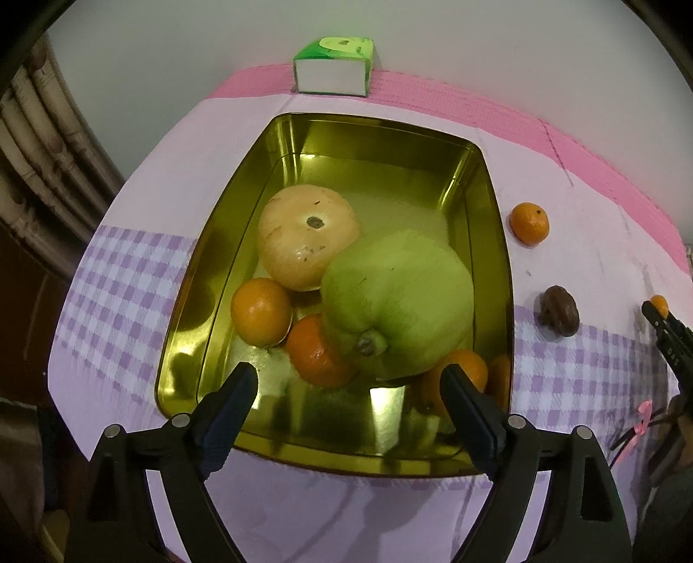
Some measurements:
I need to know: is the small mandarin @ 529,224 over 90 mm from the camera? Yes.
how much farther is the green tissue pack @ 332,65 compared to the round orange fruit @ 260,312 ~105 mm.
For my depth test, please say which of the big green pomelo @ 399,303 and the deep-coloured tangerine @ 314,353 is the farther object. The deep-coloured tangerine.
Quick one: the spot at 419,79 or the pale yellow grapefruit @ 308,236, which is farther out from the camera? The spot at 419,79.
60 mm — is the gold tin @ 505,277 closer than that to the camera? No.
